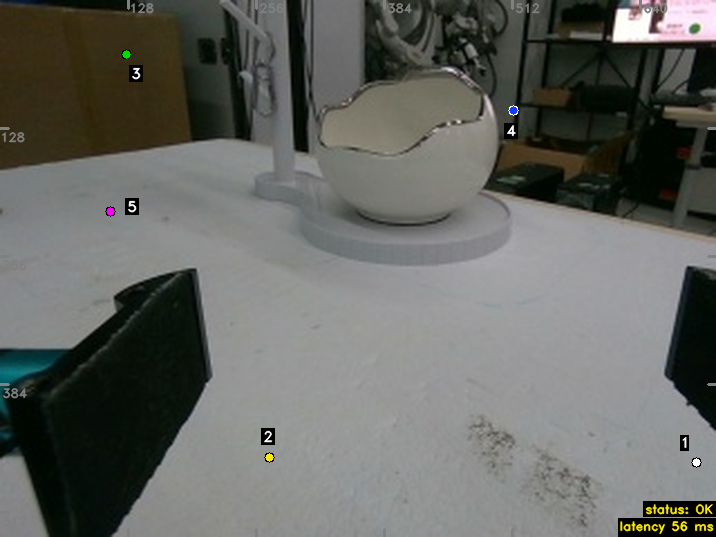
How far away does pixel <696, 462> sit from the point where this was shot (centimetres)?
16.3

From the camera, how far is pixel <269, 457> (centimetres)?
17.3

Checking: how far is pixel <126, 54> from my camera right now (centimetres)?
149.3

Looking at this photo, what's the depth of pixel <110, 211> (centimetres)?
43.0

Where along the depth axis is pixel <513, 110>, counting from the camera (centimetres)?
243.5

